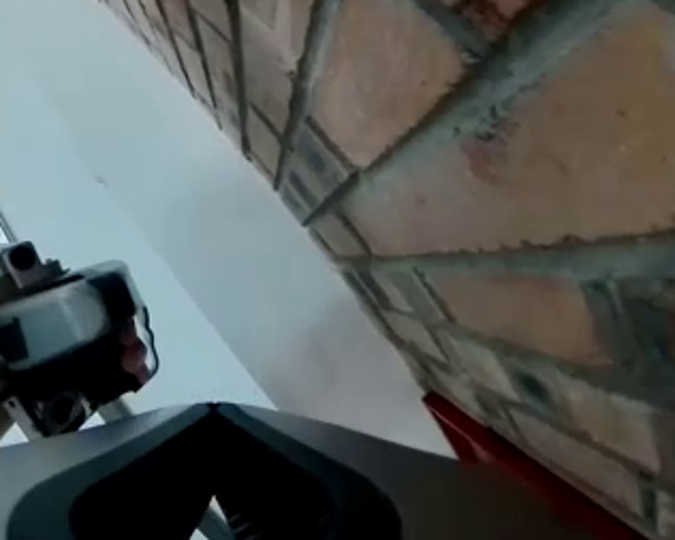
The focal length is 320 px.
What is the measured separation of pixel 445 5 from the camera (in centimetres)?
7.5

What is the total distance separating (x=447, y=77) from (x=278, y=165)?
0.247m

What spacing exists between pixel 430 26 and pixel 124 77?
503 mm

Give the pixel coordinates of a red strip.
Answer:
(560, 494)

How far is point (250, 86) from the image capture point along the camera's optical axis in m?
0.217

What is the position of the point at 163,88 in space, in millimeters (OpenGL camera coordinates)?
(-242, 276, -388)

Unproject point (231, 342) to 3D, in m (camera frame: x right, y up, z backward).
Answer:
(-0.140, -0.102, -0.423)

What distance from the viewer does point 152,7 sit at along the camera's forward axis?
223mm

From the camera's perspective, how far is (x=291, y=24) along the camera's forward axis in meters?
0.126

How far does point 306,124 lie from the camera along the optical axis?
7.83 inches

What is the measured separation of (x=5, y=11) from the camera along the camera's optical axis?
0.973ft

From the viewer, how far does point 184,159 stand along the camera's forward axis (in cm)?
40.0

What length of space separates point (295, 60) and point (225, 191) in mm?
297

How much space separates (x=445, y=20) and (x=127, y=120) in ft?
1.552

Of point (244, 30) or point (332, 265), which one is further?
point (332, 265)

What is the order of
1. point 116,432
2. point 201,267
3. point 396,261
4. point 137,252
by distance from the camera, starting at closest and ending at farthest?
point 116,432 → point 396,261 → point 201,267 → point 137,252

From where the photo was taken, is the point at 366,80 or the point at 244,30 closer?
the point at 366,80

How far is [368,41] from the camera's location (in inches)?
4.17
